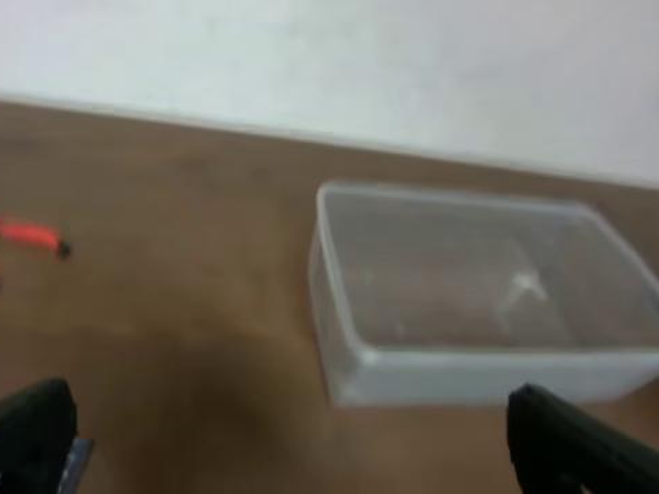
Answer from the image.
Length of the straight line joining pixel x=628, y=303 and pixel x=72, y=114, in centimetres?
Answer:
approx. 66.9 cm
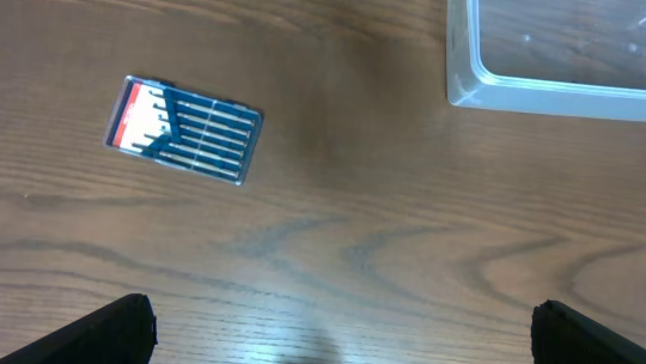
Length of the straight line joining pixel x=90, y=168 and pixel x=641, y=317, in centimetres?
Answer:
approx. 54.5 cm
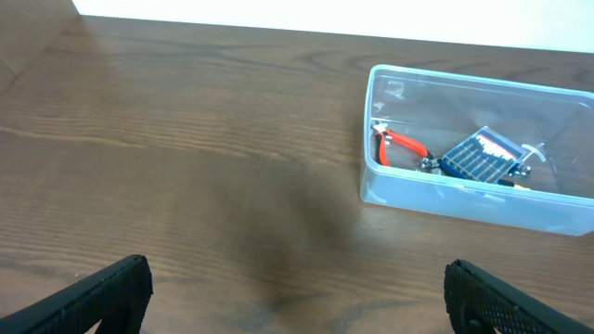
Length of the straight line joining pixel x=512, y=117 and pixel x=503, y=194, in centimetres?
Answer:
approx. 18.7 cm
